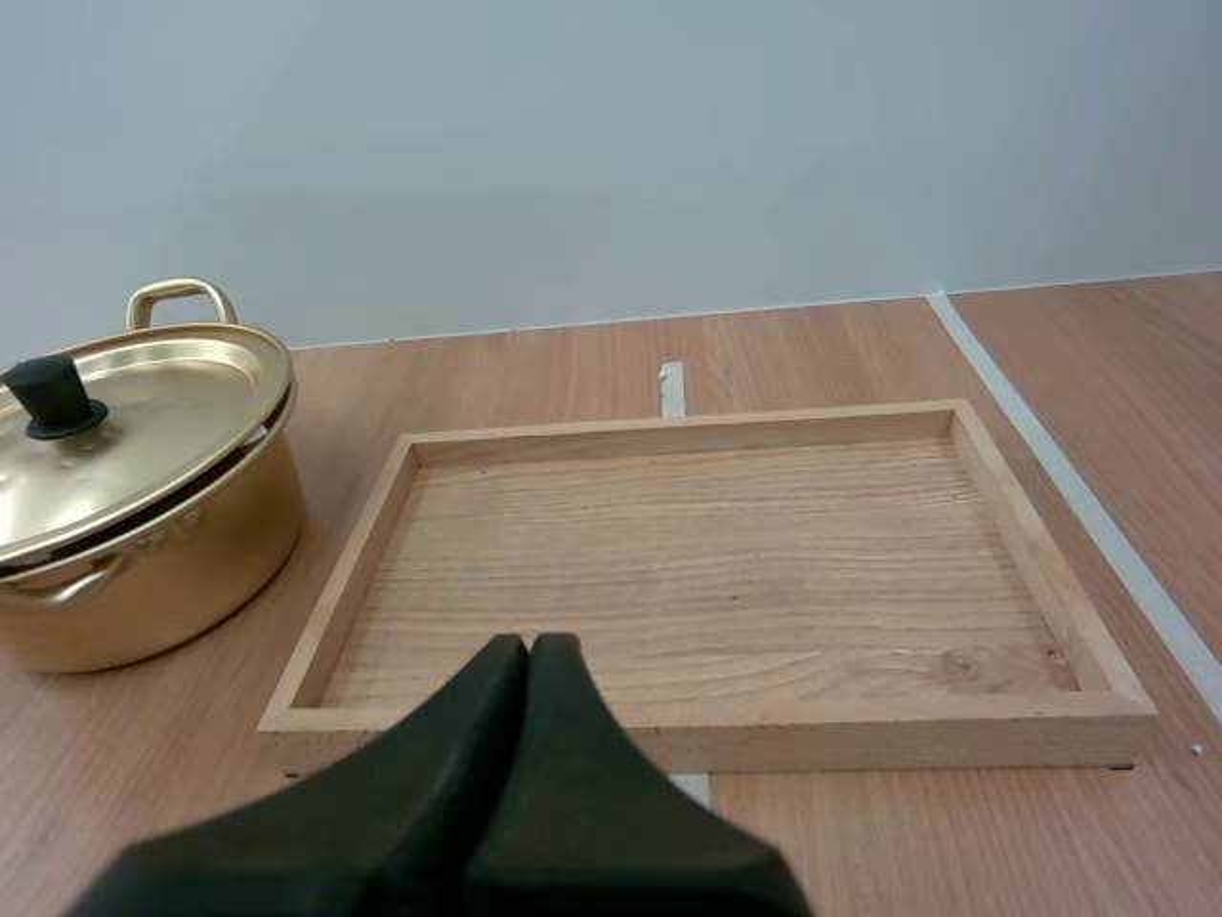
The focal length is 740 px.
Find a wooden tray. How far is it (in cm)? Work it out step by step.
Pixel: (795, 591)
Edge pixels: (321, 596), (1077, 582)
Apparent size = sqrt((1077 - 321)^2 + (596 - 582)^2) = 756 px
Actual size ≈ 26.0 cm
Distance from the camera = focal length * actual size / apparent size = 740 * 26.0 / 756 = 25.4 cm
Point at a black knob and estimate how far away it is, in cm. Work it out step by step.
Pixel: (48, 386)
Edge pixels: (40, 358), (72, 434)
Apparent size = sqrt((72 - 40)^2 + (434 - 358)^2) = 82 px
Actual size ≈ 3.0 cm
Distance from the camera = focal length * actual size / apparent size = 740 * 3.0 / 82 = 27.1 cm
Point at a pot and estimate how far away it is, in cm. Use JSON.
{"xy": [155, 507], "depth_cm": 24.8}
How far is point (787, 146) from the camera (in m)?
0.403
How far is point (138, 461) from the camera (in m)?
0.268
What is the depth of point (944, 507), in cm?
29.3
